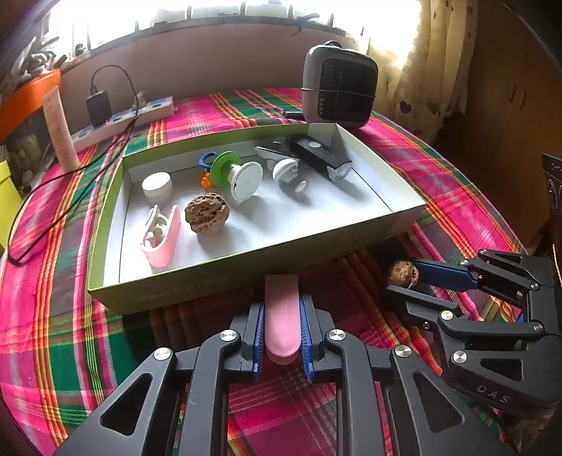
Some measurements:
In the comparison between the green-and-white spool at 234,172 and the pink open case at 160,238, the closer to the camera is the pink open case.
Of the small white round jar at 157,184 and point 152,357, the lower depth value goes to point 152,357.
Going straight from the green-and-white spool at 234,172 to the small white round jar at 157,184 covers 0.07 m.
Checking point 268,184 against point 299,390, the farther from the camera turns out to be point 268,184.
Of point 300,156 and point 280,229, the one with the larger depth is point 300,156.
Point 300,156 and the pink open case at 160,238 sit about 0.16 m from each other.
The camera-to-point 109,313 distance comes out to 0.11 m.
